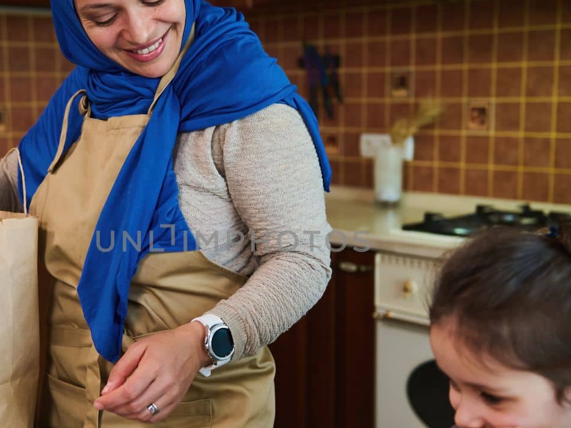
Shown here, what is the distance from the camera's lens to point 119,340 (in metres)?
1.04

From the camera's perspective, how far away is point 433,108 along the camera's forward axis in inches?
98.5

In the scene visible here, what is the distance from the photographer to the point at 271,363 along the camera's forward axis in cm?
115

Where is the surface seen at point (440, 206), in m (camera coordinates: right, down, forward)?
(0.47, -0.02, 2.54)

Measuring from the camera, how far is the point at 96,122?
44.7 inches

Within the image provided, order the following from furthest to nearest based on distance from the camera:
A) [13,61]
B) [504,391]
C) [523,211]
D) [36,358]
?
1. [13,61]
2. [523,211]
3. [36,358]
4. [504,391]

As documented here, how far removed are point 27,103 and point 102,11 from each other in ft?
6.45

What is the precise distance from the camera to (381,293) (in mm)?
2133

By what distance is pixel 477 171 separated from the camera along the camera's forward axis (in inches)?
97.3

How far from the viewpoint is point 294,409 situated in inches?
93.5

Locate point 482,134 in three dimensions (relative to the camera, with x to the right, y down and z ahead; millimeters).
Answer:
(576, -233, 2443)

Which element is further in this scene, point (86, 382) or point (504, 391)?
point (86, 382)

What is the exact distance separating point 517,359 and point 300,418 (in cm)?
170

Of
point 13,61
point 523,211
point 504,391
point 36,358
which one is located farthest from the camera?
point 13,61

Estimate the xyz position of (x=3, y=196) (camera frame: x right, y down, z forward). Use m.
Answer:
(-0.45, -0.03, 1.28)

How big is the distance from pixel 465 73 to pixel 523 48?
19 centimetres

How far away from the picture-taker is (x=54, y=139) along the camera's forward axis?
47.7 inches

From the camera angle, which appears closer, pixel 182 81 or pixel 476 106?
pixel 182 81

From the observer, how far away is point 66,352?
3.64ft

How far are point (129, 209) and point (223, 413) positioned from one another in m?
0.30

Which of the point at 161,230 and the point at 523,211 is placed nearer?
the point at 161,230

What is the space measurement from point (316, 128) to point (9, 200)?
0.53 metres

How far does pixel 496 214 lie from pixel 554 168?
0.84 ft
